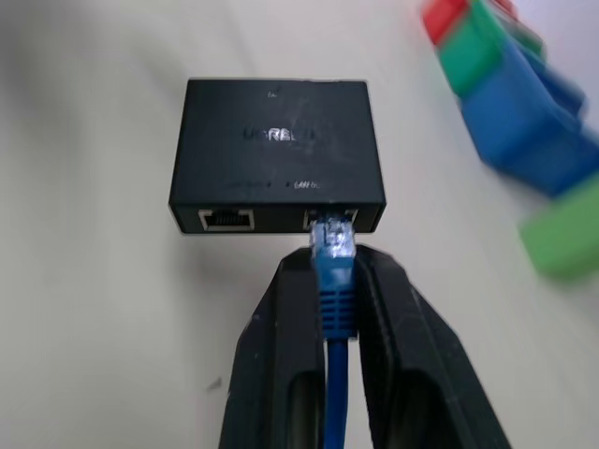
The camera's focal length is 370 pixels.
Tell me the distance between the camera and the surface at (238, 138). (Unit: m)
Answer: 0.104
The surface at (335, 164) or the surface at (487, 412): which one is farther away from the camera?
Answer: surface at (335, 164)
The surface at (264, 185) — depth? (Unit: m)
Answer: 0.097
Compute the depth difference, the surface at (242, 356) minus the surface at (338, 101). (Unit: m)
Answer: -0.052
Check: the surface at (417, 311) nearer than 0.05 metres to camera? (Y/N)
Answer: N
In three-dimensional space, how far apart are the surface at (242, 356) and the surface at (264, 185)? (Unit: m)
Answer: 0.047
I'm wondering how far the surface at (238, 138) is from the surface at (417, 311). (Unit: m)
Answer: 0.067
